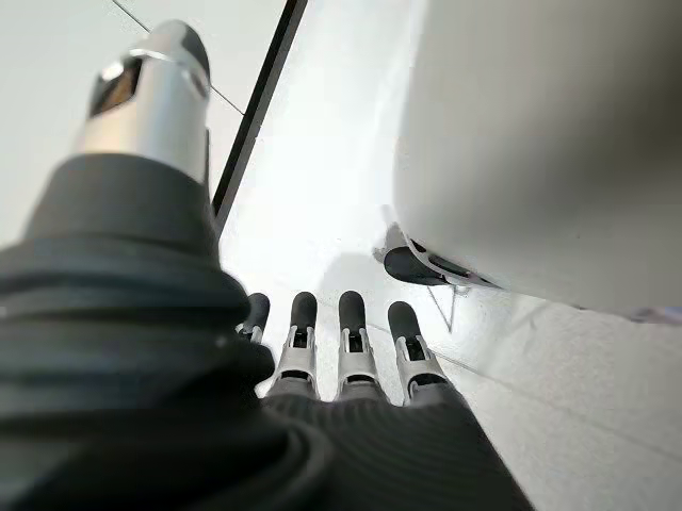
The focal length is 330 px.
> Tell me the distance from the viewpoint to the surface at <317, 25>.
0.609m
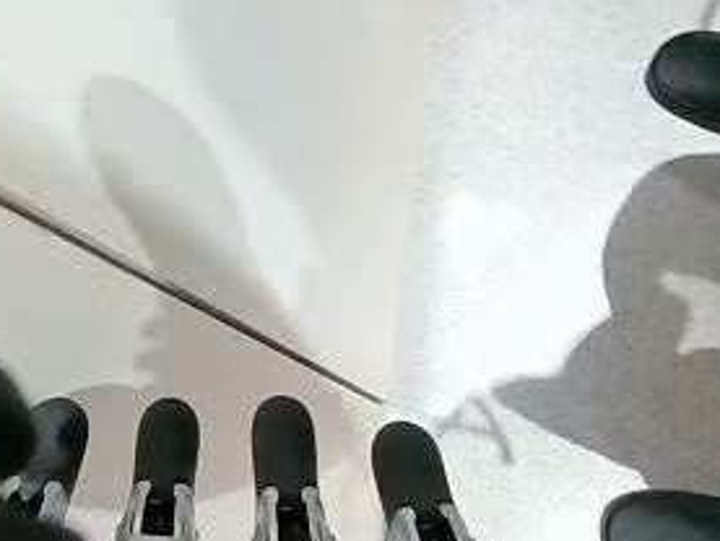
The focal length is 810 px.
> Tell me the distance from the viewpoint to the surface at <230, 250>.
0.265m
